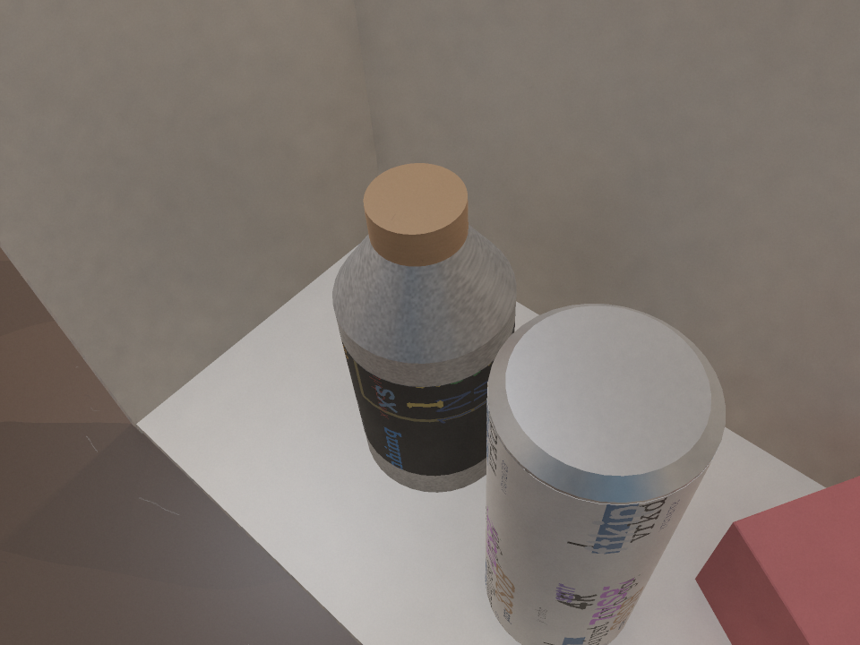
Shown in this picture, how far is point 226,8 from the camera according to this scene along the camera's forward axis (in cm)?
25.1

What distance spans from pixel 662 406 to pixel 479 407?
10.0 centimetres

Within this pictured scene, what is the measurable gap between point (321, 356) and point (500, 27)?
0.539ft

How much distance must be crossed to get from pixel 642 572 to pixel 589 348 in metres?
0.068

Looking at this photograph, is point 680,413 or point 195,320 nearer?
point 680,413

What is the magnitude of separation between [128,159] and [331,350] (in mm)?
127

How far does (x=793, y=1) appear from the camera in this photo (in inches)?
7.12

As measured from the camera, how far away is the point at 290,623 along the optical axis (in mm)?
274

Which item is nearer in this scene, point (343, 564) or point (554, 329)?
point (554, 329)

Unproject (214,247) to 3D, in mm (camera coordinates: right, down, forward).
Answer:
(-89, -31, 304)

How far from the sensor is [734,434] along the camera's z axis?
0.991 ft

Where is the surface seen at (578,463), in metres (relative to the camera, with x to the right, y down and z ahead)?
(0.031, 0.029, 0.152)

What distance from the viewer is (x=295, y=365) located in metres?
0.336

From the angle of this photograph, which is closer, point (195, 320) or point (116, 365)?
point (116, 365)

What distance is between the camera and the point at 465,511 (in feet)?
0.945

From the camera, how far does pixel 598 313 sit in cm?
17.6

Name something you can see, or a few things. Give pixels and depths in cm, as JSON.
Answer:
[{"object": "bottle", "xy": [424, 327], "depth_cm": 21.9}]

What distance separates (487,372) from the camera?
0.239 meters
